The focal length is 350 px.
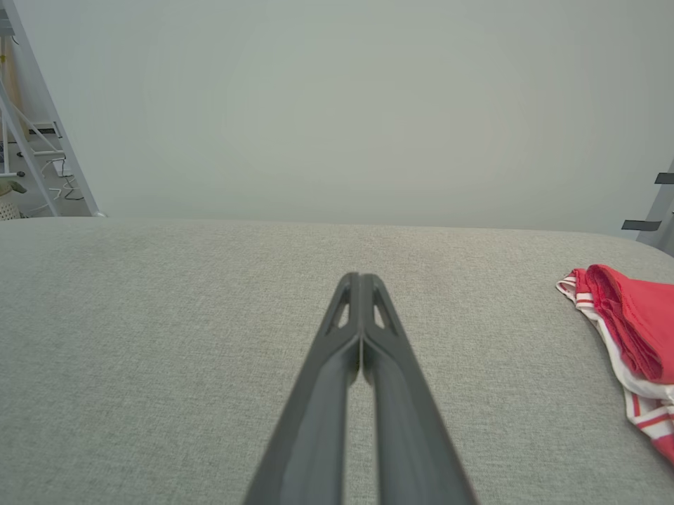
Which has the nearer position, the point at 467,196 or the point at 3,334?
the point at 3,334

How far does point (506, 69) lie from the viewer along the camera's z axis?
0.528m

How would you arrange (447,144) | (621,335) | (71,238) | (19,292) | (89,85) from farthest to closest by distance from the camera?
(89,85), (447,144), (71,238), (19,292), (621,335)

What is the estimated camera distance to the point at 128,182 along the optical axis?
2.572ft

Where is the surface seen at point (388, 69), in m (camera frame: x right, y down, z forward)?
(0.084, -0.300, 0.560)

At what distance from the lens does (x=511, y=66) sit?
525 millimetres

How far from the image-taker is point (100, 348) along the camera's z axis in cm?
28.9

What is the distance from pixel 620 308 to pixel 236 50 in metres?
0.648

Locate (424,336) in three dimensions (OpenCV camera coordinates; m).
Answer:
(0.072, 0.070, 0.285)

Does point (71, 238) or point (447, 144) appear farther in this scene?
point (447, 144)

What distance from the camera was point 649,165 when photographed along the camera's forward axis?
55.9cm

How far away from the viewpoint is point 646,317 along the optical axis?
0.830 feet

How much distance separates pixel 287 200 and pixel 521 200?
45.9 cm

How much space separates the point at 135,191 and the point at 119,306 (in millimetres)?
560

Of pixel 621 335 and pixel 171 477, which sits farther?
pixel 621 335

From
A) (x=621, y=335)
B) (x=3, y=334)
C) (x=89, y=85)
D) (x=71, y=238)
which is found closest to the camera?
(x=621, y=335)

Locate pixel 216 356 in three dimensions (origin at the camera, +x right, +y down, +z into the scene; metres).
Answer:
(-0.095, 0.083, 0.276)

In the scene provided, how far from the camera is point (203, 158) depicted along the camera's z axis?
2.337 feet

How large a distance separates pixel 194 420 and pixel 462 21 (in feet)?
1.997

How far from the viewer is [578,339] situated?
0.278 meters

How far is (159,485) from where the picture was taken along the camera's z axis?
202mm

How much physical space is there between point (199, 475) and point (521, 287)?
0.316 meters

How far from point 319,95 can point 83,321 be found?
487 millimetres
